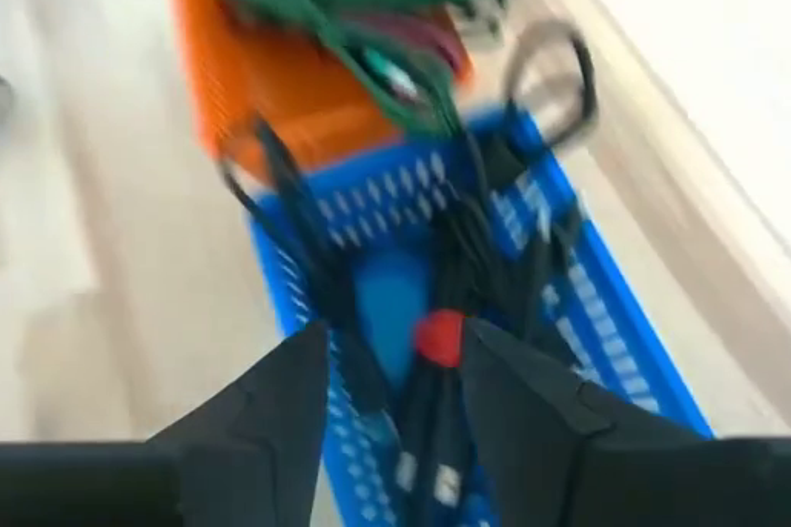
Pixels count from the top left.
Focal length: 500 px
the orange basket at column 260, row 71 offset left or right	left: 6 cm
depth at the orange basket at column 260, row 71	28 cm
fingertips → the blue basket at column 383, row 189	10 cm
